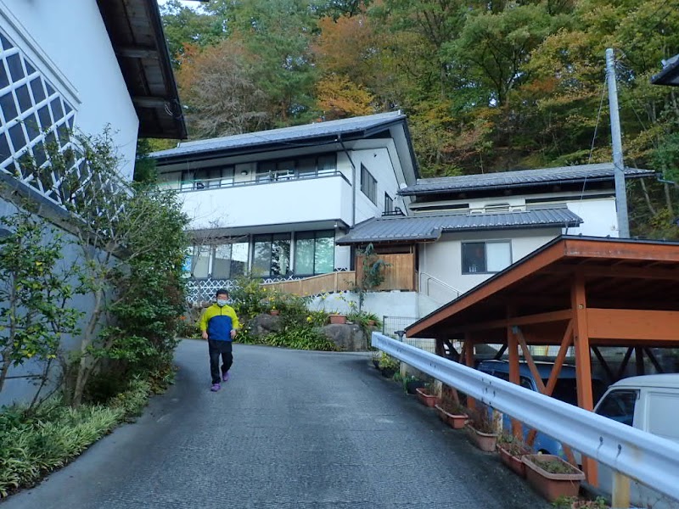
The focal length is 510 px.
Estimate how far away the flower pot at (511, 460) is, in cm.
485.9
